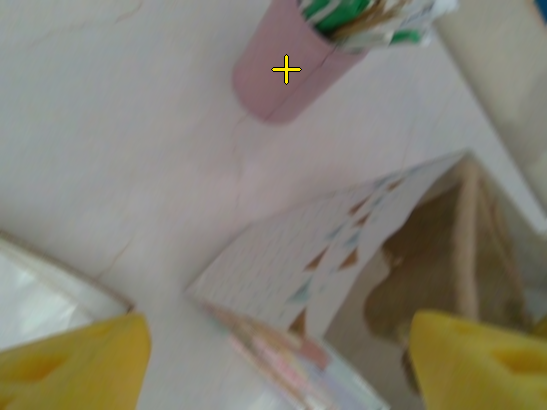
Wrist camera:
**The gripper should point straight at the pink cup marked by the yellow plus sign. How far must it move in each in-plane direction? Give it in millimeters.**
right by 9; up by 49

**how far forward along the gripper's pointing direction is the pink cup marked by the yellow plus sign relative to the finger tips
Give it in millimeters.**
282

